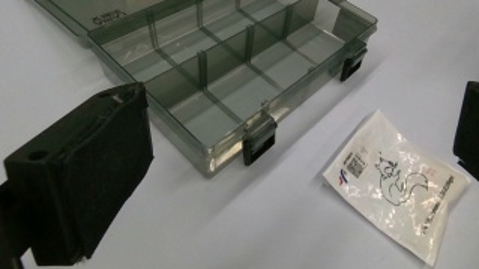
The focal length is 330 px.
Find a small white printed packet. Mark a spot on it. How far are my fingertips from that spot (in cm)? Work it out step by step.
Where the fingertips would meet: at (311, 100), depth ~ 11.2 cm
Small white printed packet: at (394, 181), depth ~ 23.0 cm
Ahead = object depth - fingertip depth = 23.0 - 11.2 = 11.8 cm
Right of the fingertips ~ 6.9 cm
Down from the fingertips ~ 5.9 cm
Total distance = sqrt(ahead**2 + right**2 + down**2) = sqrt(11.8**2 + 6.9**2 + 5.9**2) = 14.9 cm
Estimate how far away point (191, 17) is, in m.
0.295
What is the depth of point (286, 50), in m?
0.305
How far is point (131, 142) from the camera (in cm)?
7.5
